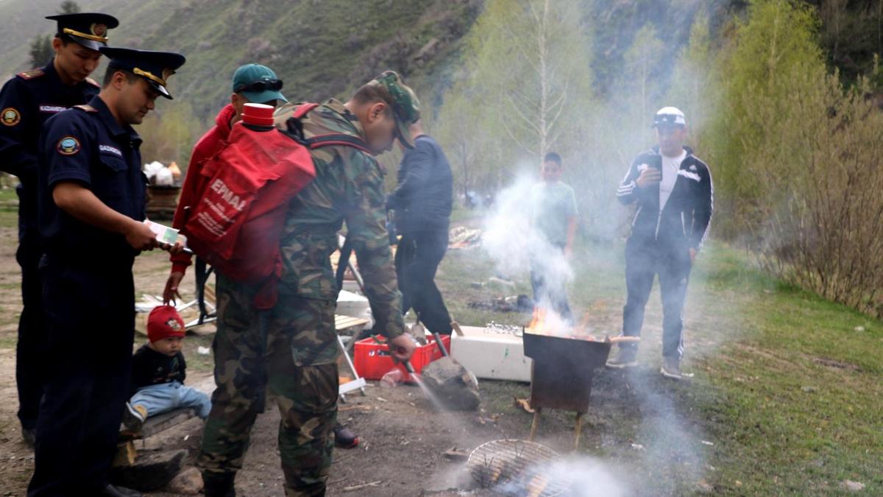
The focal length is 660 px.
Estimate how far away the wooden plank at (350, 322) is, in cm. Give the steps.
Edges: (334, 317), (370, 321)
True size ~ 34.6 cm
Size in pixels = sqrt((370 - 334)**2 + (321 - 317)**2) = 36 px
Depth = focal length * true size / size in pixels = 660 * 34.6 / 36 = 634.3 cm
